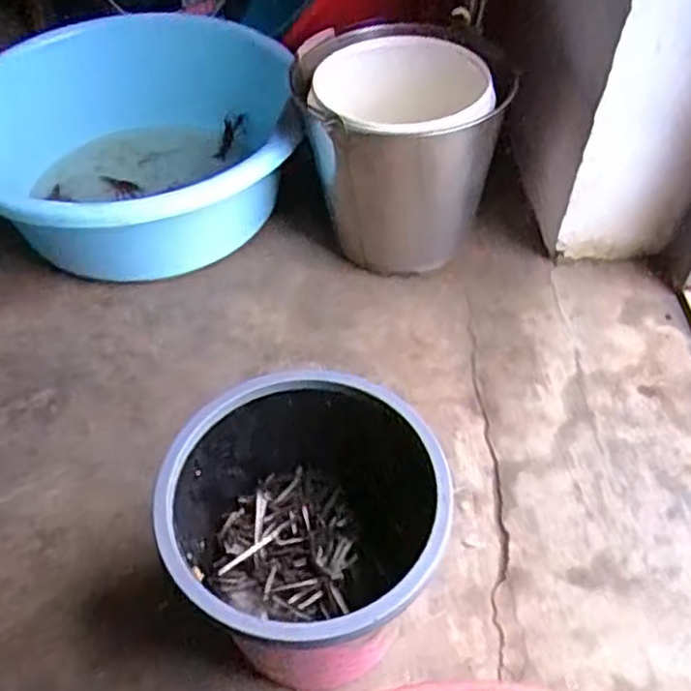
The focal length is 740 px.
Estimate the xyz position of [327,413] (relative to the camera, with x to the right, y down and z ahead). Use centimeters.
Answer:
(-1.9, 7.4, 80.1)

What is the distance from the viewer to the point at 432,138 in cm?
99.6

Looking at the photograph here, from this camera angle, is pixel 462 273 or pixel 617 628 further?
pixel 462 273

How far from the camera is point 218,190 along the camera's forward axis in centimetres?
102.5

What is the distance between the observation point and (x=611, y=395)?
3.333ft

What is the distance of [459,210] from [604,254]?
0.25 metres

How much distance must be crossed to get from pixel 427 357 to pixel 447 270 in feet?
0.58

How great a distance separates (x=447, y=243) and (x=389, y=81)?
0.846 feet

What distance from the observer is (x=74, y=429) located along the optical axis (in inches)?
39.41

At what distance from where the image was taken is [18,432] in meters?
1.01

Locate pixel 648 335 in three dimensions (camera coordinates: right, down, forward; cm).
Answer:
(44.1, -1.5, 107.8)

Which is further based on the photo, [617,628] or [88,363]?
[88,363]

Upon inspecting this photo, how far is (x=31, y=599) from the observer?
34.30 inches

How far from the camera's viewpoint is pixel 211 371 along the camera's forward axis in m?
1.06

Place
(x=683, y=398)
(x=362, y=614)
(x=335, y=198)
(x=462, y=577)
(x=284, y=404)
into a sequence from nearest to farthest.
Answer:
(x=362, y=614)
(x=284, y=404)
(x=462, y=577)
(x=683, y=398)
(x=335, y=198)

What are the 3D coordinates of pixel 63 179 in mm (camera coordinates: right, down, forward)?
(-481, -283, 1266)

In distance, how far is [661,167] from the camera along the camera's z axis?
1.04m

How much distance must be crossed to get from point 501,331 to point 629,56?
0.40 metres

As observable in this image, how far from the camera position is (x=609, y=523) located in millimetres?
903

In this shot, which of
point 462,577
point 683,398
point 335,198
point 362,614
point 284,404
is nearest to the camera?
point 362,614

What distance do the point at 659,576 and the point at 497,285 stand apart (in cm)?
49.0

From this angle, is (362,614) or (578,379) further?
(578,379)

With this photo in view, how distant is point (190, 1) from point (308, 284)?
2.164 ft
